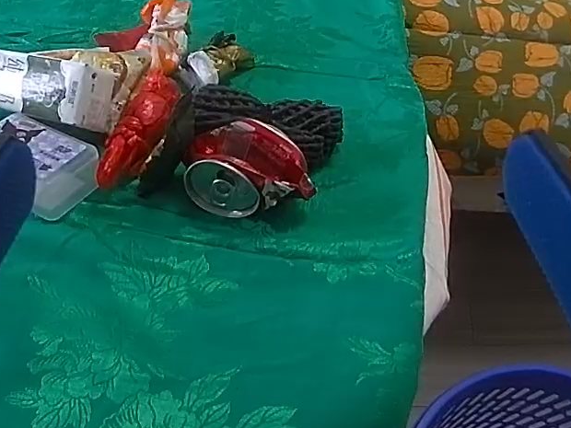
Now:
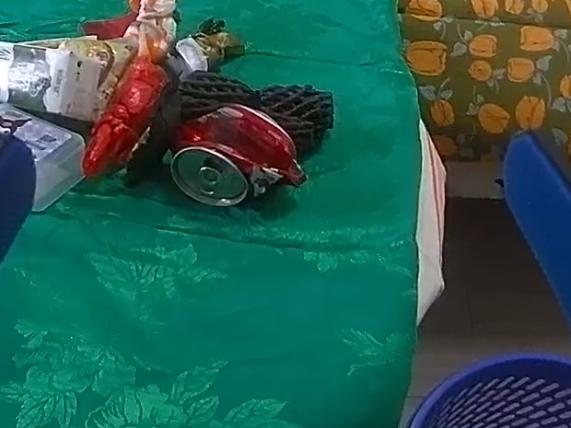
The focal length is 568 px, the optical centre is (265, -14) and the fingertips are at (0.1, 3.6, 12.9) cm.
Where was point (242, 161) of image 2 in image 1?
[254, 174]
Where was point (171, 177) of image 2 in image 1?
[184, 189]
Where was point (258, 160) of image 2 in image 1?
[270, 173]
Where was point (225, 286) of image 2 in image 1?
[236, 296]
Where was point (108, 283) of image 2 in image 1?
[121, 291]
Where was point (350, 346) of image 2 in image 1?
[358, 355]
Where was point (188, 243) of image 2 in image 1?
[200, 254]
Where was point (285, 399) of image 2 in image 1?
[296, 407]
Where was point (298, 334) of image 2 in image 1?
[308, 343]
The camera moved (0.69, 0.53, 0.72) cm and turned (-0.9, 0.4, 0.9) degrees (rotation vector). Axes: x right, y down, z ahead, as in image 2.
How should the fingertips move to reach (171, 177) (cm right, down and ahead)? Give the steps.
Same point in image 1: (184, 189)
Lens distortion: large, but it mostly cancels out here
Without the rotation = (184, 189) rotated by (0.9, -0.4, -0.9) degrees = (184, 180)
Parallax in x = 184 - 171 = 13 px
Pixels from centre = 184 - 265 = -81 px
Depth = (focal length × move right - pixels from centre × move ahead) / parallax = (568 × 0.69 - (-81) × 0.72) / 13 = (391.92 - (-58.32)) / 13 = 450.24 / 13 = 34.6 cm
Right of the camera ≈ -6.0 cm
Down from the camera ≈ 12.2 cm
Offset = (right, down, depth) - fingertips = (-6.0, 12.2, 34.6) - (0.1, 3.6, 12.9) = (-6.1, 8.6, 21.7) cm
Is that point where the fingertips would close? no
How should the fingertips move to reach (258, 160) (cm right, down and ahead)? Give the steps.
Same point in image 1: (270, 173)
Lens distortion: small
Without the rotation = (270, 173) rotated by (0.9, -0.4, -0.9) degrees = (269, 163)
Parallax in x = 269 - 258 = 11 px
Pixels from centre = 269 - 265 = 4 px
Depth = (focal length × move right - pixels from centre × move ahead) / parallax = (568 × 0.69 - 4 × 0.72) / 11 = (391.92 - 2.88) / 11 = 389.04 / 11 = 35.4 cm
Right of the camera ≈ -0.5 cm
Down from the camera ≈ 11.2 cm
Offset = (right, down, depth) - fingertips = (-0.5, 11.2, 35.4) - (0.1, 3.6, 12.9) = (-0.6, 7.6, 22.5) cm
Is that point where the fingertips would close? no
